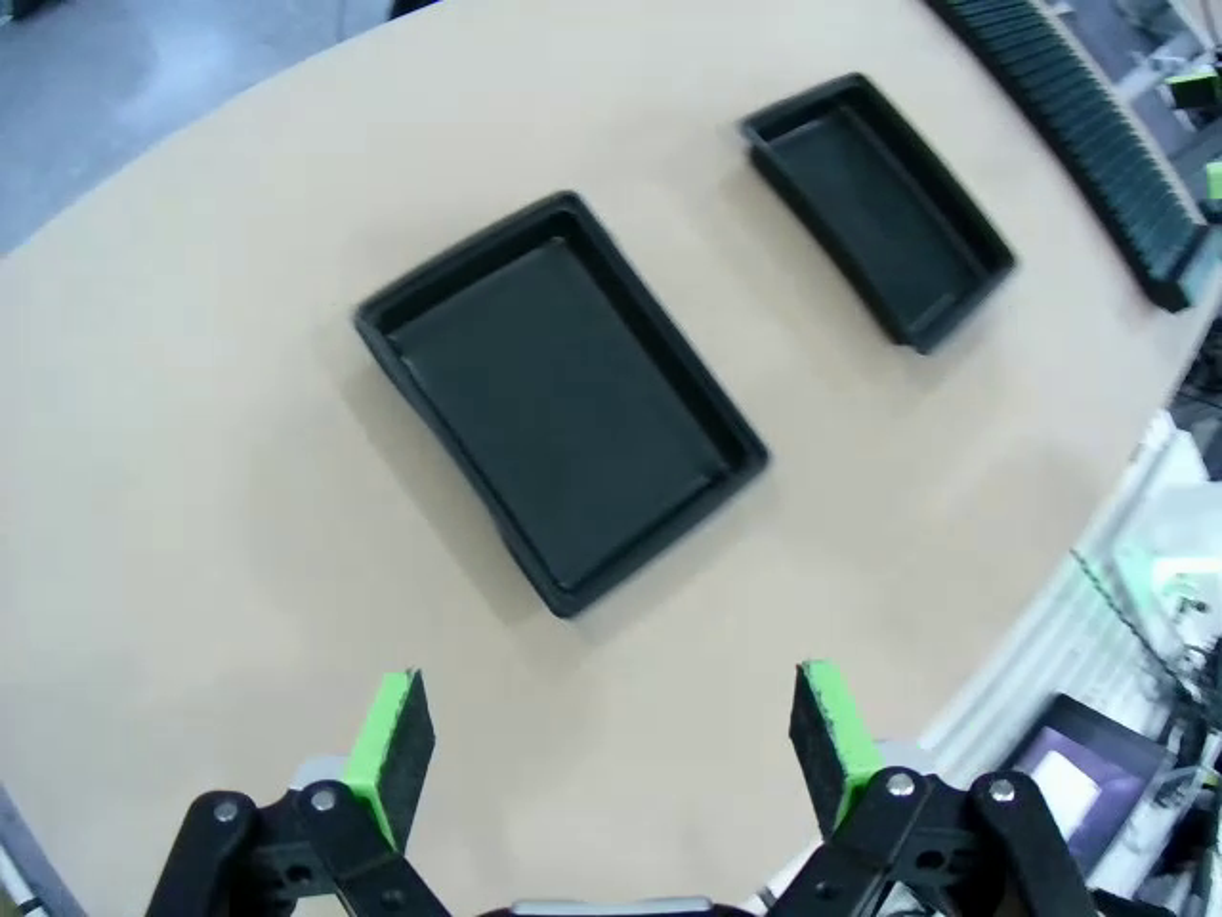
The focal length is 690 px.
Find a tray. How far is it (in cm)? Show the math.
Location: (579, 411)
Edges: (457, 247), (668, 543)
Span in pixels = √((668 − 457)² + (543 − 247)²) = 364 px
Real span ≈ 18.4 cm
Distance from the camera = focal length × real span / span in pixels = 690 × 18.4 / 364 = 34.9 cm
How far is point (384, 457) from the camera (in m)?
0.34
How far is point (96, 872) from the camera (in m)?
0.26
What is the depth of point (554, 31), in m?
0.41
